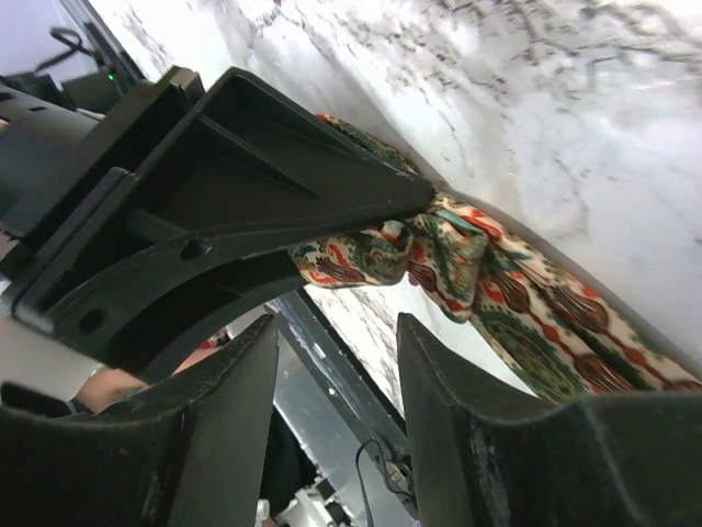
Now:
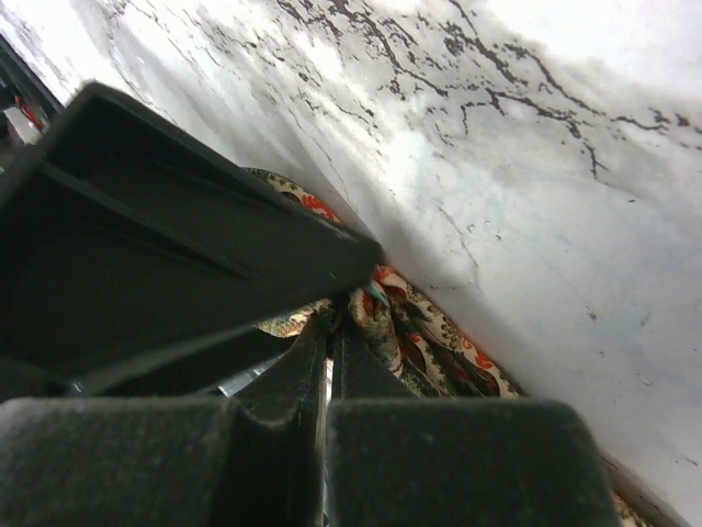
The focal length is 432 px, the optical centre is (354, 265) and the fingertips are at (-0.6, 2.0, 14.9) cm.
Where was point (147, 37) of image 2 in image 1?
[289, 43]
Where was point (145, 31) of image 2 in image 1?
[289, 37]
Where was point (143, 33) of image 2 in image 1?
[286, 39]
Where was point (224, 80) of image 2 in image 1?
[359, 71]
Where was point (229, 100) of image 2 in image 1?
[360, 87]
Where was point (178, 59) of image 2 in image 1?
[316, 58]
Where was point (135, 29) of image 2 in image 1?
[279, 36]
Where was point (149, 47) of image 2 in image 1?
[289, 52]
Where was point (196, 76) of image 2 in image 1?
[331, 70]
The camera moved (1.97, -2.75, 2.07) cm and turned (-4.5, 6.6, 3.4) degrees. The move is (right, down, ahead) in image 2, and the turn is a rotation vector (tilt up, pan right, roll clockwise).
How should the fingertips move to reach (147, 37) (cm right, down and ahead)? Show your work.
Match in image 1: (289, 43)
Lens distortion: small
Corrected for the turn = (289, 43) rotated by (4.5, -6.6, -3.4) degrees = (217, -2)
Parallax in x = 217 − 147 = 70 px
Pixels from centre = 217 − 354 = -137 px
Depth = (focal length × move right − pixels from centre × move ahead) ÷ parallax = (432 × 1.97 − (-137) × 2.07) ÷ 70 = (851.04 − (-283.59)) ÷ 70 = 1134.63 ÷ 70 = 16.2 cm
Right of the camera = (x − centre x) × depth ÷ focal length = (147 − 354) × 16.2 ÷ 432 = -7.8 cm
Down from the camera = (y − centre y) × depth ÷ focal length = (37 − 265) × 16.2 ÷ 432 = -8.5 cm
From the fingertips = (right, down, depth) − fingertips = (-7.8, -8.5, 16.2) − (-0.6, 2.0, 14.9) = (-7.2, -10.5, 1.3) cm
Between the fingers? no
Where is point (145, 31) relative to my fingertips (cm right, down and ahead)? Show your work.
Match in image 1: (289, 37)
Lens distortion: small
Corrected for the turn = (289, 37) rotated by (4.5, -6.6, -3.4) degrees = (217, -9)
Parallax in x = 217 − 145 = 72 px
Pixels from centre = 217 − 354 = -137 px
Depth = (focal length × move right − pixels from centre × move ahead) ÷ parallax = (432 × 1.97 − (-137) × 2.07) ÷ 72 = (851.04 − (-283.59)) ÷ 72 = 1134.63 ÷ 72 = 15.8 cm
Right of the camera ≈ -7.7 cm
Down from the camera ≈ -8.7 cm
From the fingertips = (right, down, depth) − fingertips = (-7.7, -8.7, 15.8) − (-0.6, 2.0, 14.9) = (-7.1, -10.7, 0.9) cm
Between the fingers? no
